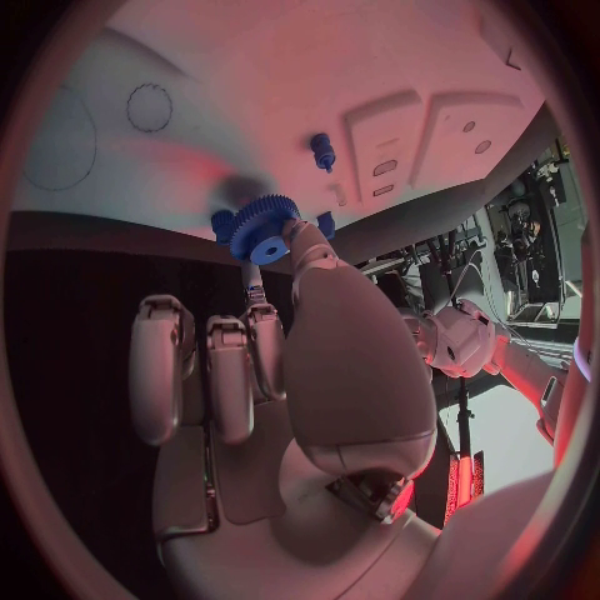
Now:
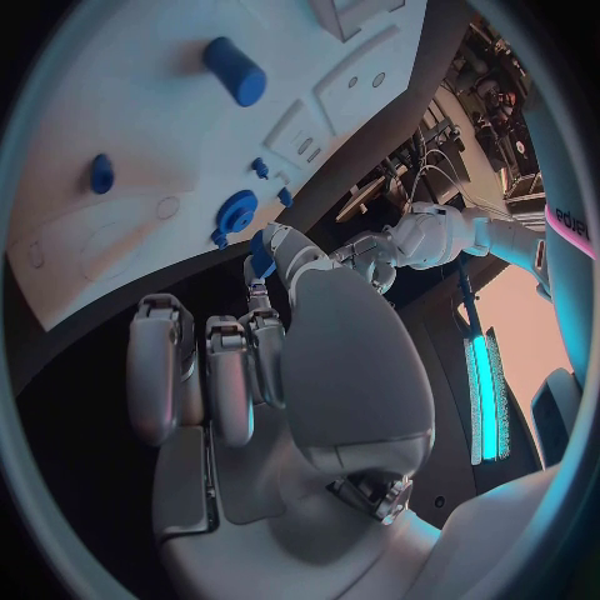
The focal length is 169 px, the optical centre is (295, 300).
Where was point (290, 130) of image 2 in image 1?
[387, 125]
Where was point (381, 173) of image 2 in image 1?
[402, 255]
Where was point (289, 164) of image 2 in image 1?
[354, 180]
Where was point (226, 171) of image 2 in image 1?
[273, 116]
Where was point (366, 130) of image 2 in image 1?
[431, 200]
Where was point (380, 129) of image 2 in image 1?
[440, 207]
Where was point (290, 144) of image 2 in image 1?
[374, 148]
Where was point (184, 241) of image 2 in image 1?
[168, 199]
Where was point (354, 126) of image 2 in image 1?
[430, 186]
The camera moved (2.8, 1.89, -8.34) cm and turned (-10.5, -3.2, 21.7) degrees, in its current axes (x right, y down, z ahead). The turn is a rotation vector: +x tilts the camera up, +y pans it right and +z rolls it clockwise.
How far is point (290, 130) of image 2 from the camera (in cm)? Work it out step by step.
Same point in image 1: (387, 125)
Lens distortion: too large to triangulate
Depth by eye ≈ 13.9 cm
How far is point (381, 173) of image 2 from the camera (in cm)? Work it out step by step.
Same point in image 1: (402, 255)
Lens distortion: too large to triangulate
Depth by eye ≈ 123.6 cm
